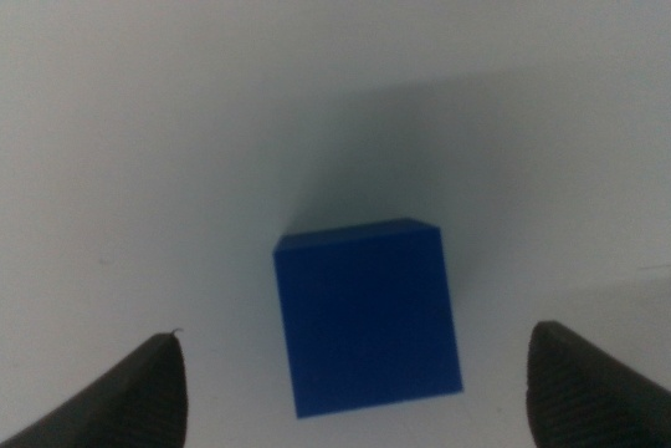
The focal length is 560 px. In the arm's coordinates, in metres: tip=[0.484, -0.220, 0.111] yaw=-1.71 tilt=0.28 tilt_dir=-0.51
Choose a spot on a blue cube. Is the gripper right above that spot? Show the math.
Blue cube: at (367, 315)
Spot straight below the gripper: (339, 323)
Error right in the picture ≈ 0.008 m
Error up in the picture ≈ 0.002 m
Picture right, in the arm's axes = (cos(yaw), sin(yaw)) = (cos(-1.71), sin(-1.71)) = (-0.139, -0.990)
Picture up, in the arm's axes = (-sin(yaw), cos(yaw)) = (0.990, -0.139)
Move = error right × picture right + error up × picture up = 0.008 × (-0.139, -0.990) + 0.002 × (0.990, -0.139) = (0.001, -0.008) m
New position = tip + move = (0.484, -0.220) + (0.001, -0.008) = (0.485, -0.228) m
Distance to move = √(0.001² + (-0.008)²) = 0.008 m
Lined up (within 0.02 m)? 0.008 < 0.02, so yes
